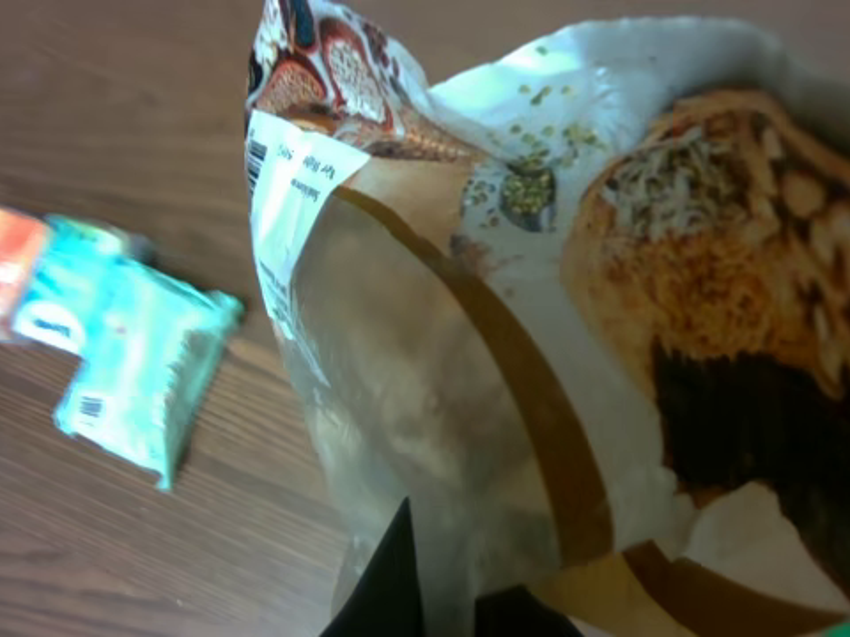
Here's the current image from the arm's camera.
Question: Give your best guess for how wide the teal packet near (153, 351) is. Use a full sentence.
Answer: To grasp the teal packet near (153, 351), the gripper must open about 0.066 m.

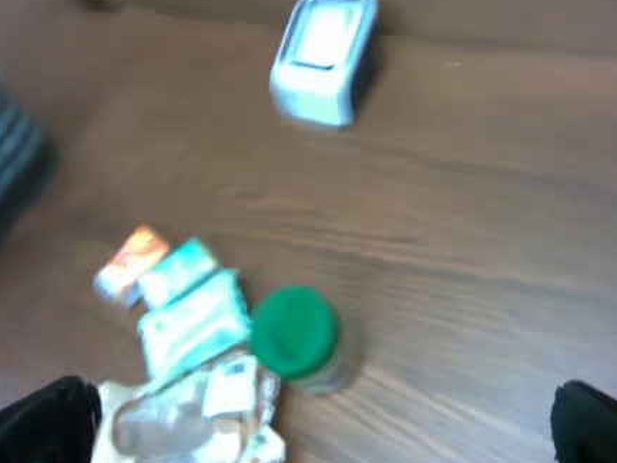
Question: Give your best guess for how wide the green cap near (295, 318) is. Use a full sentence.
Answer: To grasp the green cap near (295, 318), the gripper must open about 0.065 m.

